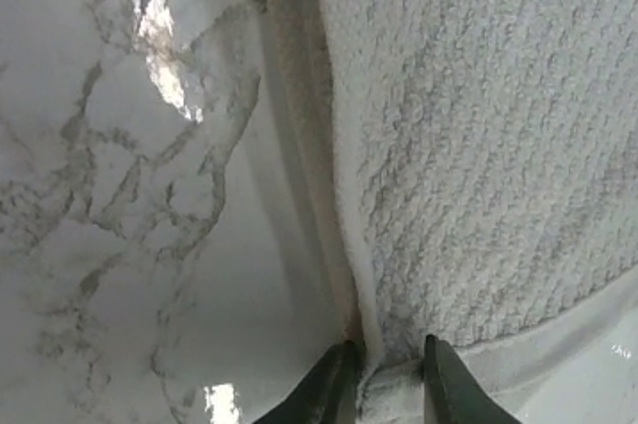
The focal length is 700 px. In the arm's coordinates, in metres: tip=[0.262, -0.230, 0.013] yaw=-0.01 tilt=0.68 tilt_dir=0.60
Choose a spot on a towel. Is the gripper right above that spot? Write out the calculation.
Towel: at (606, 54)
Spot straight below the gripper: (379, 353)
Gap right in the image ≈ 0.058 m
Gap up in the image ≈ 0.057 m
Image right, in the arm's axes = (cos(yaw), sin(yaw)) = (cos(-0.01), sin(-0.01)) = (1.000, -0.010)
Image up, in the arm's axes = (-sin(yaw), cos(yaw)) = (0.010, 1.000)
Move = gap right × image right + gap up × image up = 0.058 × (1.000, -0.010) + 0.057 × (0.010, 1.000) = (0.059, 0.056) m
New position = tip + move = (0.262, -0.230) + (0.059, 0.056) = (0.321, -0.174) m
Distance to move = √(0.059² + 0.056²) = 0.081 m
Lined up (within 0.02 m)? 0.081 ≥ 0.02, so no
